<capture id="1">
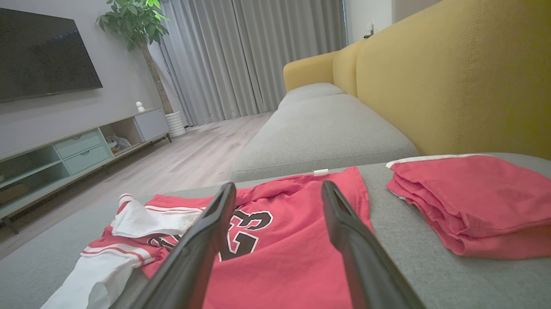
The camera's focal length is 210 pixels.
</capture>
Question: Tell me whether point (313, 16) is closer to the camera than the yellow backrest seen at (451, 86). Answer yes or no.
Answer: No.

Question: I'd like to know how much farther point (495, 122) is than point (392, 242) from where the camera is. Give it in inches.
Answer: 8.4 inches.

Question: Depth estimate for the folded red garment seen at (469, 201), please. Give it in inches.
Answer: 8.6 inches.

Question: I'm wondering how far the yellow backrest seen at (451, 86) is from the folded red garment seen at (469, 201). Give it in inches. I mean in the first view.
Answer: 15.8 inches.

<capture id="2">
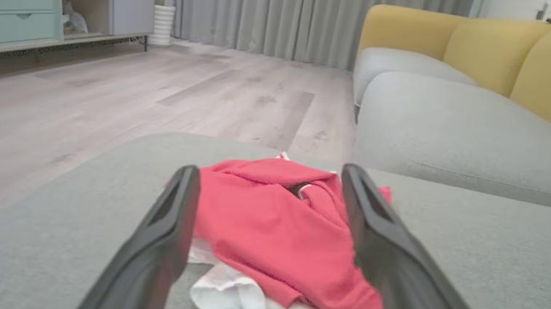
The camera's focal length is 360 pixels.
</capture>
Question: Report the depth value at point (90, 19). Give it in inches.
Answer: 93.6 inches.

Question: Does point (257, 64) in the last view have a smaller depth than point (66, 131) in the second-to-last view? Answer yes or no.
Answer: No.

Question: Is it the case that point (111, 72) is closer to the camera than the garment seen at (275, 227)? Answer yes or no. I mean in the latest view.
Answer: No.

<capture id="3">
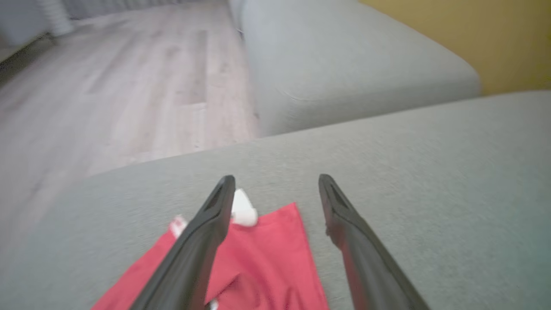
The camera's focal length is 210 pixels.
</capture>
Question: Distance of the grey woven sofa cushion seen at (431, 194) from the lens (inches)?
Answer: 9.5 inches.

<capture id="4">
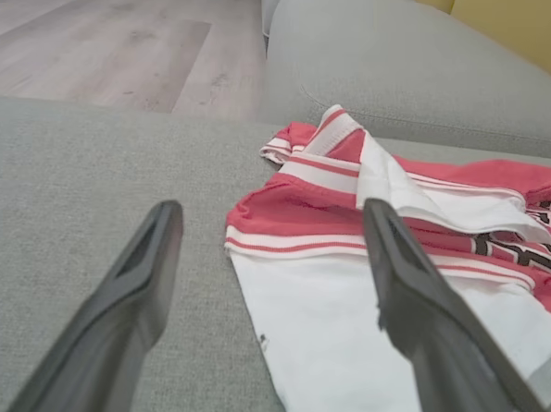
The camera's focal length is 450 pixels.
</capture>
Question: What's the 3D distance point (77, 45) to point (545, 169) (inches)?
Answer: 66.6 inches.

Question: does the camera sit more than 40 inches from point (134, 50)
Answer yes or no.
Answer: Yes.

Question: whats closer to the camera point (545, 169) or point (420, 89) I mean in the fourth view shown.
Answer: Point (545, 169).

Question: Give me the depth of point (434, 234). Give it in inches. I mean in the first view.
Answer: 9.2 inches.

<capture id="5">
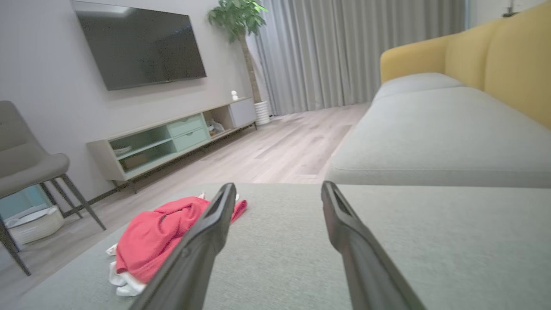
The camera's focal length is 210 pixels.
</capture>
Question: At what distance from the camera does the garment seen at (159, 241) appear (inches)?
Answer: 12.4 inches.

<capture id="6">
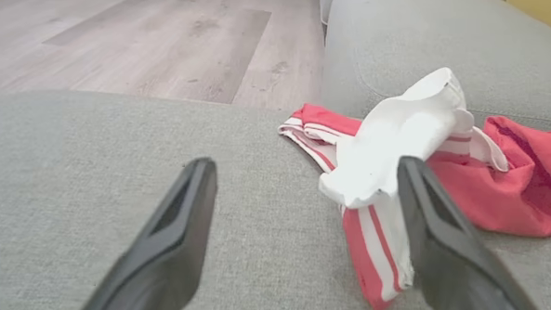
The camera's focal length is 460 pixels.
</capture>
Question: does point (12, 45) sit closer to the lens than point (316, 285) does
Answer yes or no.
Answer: No.

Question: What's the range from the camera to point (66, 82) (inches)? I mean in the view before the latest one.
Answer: 64.8 inches.

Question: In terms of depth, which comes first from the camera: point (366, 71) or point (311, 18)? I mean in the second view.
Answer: Point (366, 71).

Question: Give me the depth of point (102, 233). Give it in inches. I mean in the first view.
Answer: 15.2 inches.

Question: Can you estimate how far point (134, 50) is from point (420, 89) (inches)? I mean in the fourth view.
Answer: 53.0 inches.

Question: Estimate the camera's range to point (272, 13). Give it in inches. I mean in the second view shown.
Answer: 140.7 inches.

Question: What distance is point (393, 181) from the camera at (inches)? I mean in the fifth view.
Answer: 20.2 inches.

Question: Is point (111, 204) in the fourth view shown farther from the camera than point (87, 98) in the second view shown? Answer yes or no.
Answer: No.

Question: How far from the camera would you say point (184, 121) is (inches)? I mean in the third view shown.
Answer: 38.5 inches.

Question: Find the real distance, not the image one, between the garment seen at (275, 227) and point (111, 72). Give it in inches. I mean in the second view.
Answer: 86.3 inches.

